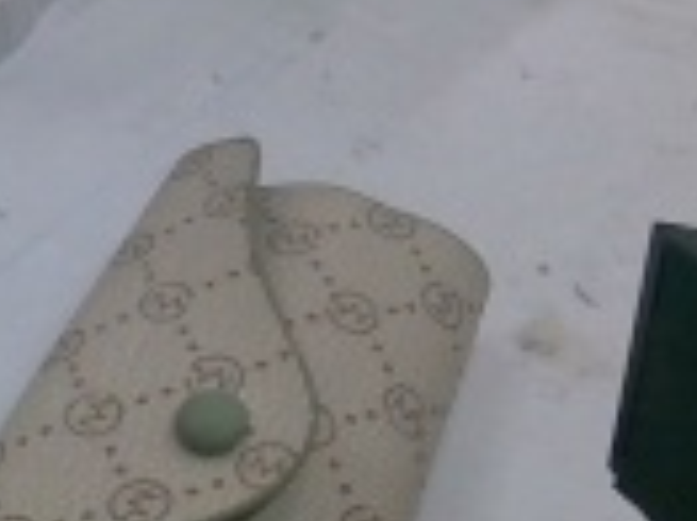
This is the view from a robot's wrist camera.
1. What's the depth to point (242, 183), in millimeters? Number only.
199
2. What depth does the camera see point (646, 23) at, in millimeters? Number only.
301
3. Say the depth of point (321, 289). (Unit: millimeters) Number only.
191
